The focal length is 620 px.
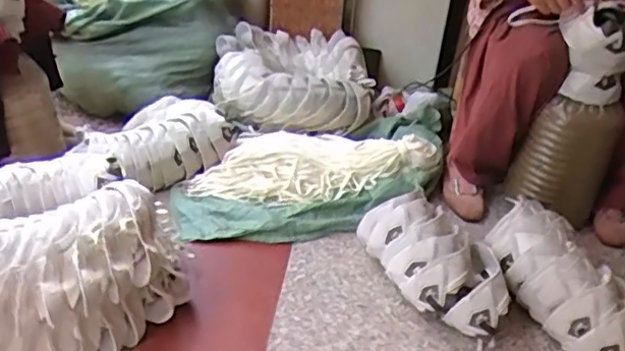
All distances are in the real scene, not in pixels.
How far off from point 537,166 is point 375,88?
0.509 m

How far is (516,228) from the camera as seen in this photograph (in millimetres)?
1183

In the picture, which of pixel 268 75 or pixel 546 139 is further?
pixel 268 75

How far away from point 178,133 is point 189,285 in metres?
0.370

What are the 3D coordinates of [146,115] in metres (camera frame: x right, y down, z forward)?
(-0.421, -0.152, 1.563)

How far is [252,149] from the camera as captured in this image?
4.885 feet

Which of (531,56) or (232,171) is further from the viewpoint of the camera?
(232,171)

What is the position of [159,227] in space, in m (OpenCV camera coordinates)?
(-0.275, 0.093, 1.112)

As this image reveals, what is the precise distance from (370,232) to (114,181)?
0.492m

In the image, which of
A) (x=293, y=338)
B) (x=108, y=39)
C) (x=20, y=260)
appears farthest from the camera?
(x=108, y=39)

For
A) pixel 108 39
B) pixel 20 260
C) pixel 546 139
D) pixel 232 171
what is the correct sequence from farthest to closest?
1. pixel 108 39
2. pixel 232 171
3. pixel 546 139
4. pixel 20 260

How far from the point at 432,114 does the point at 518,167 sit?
283 millimetres

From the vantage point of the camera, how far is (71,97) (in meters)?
1.931

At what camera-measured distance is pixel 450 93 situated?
1.742m

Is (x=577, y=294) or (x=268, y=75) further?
(x=268, y=75)

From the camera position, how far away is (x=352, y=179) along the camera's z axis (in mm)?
1423

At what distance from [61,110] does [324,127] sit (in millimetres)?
991

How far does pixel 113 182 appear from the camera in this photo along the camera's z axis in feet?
3.661

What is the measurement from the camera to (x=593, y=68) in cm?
119.1

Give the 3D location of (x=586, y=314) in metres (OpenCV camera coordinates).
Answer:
(0.463, 0.235, 1.046)

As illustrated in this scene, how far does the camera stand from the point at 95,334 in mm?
1055

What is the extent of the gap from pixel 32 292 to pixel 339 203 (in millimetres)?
659

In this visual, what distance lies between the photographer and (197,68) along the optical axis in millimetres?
1692
